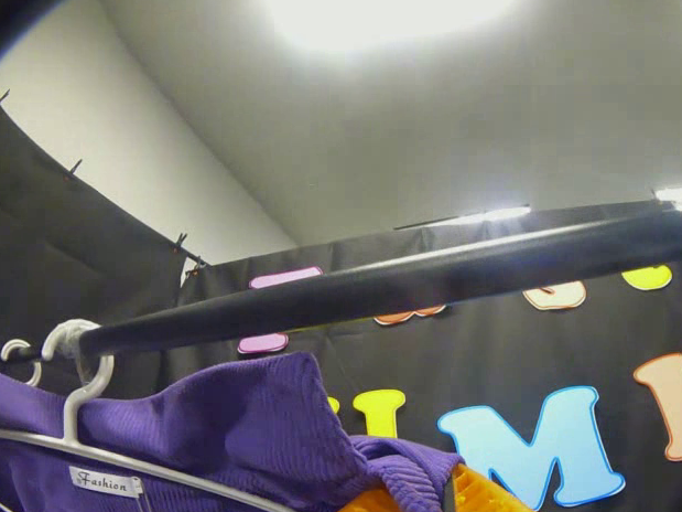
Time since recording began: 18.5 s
Length of the straight line joining point (259, 72) and point (295, 130)? (Unit: millimetres) Answer in JSON.
=> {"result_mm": 546}
Give the depth of the rail at (477, 272) relative to the camera. (Unit: millimetres) Answer in JSON.
=> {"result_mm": 88}
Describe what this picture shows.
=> A corduroy garment hangs on a white hanger from a black rail, with colourful cut-out letters on a black backdrop behind it.
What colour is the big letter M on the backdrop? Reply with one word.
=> Blue
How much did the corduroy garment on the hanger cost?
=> Can't tell from the photo.
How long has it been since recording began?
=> 18.5 seconds
How far does the rail at (477, 272) sit from point (440, 414)? (Unit: millimetres) Answer in JSON.
=> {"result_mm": 651}
